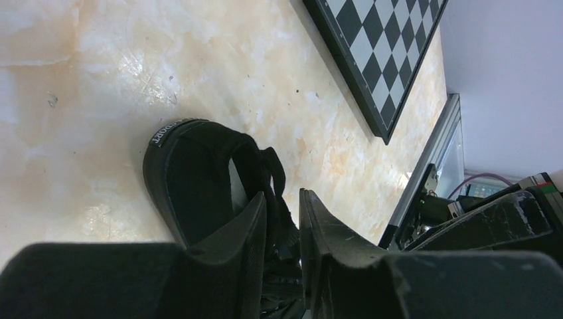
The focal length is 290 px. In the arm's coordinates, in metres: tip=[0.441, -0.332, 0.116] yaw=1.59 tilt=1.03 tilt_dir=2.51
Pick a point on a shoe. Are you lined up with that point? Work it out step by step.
Shoe: pixel (208, 169)
Where the gripper would land if lowered straight down: (196, 173)
Error right in the picture ≈ -0.024 m (measured parallel to the ground, though from here the point appears right of the landing spot)
Error up in the picture ≈ 0.012 m
Picture right, in the arm's axes = (cos(yaw), sin(yaw)) = (cos(1.59), sin(1.59)) = (-0.019, 1.000)
Picture up, in the arm's axes = (-sin(yaw), cos(yaw)) = (-1.000, -0.019)
Move = error right × picture right + error up × picture up = -0.024 × (-0.019, 1.000) + 0.012 × (-1.000, -0.019) = (-0.012, -0.024) m
New position = tip + move = (0.441, -0.332) + (-0.012, -0.024) = (0.429, -0.356) m
Distance to move = √((-0.012)² + (-0.024)²) = 0.027 m
Lined up (within 0.02 m)? 0.027 ≥ 0.02, so no
